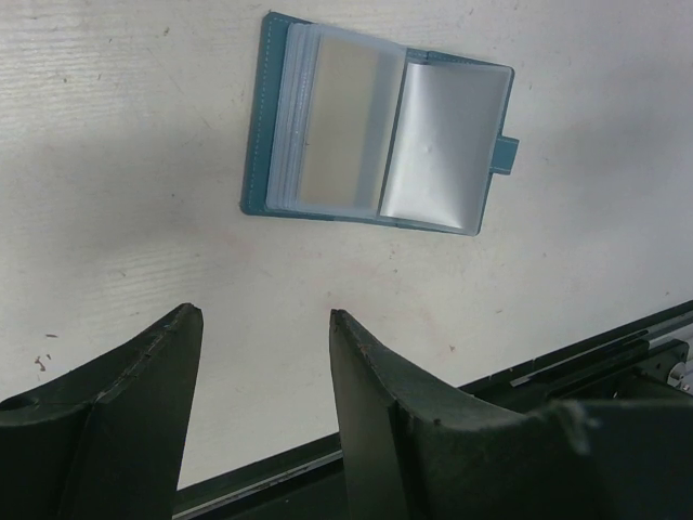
The card holder at (378, 151) — depth in centimetres? Round it. Answer in a sentence.
Answer: The card holder at (378, 151) has a depth from the camera of 27 cm.
Judging by the image, how wide do you think the card holder at (378, 151) is in centimetres? Round it. Answer in a sentence.
Answer: The true width of the card holder at (378, 151) is 10 cm.
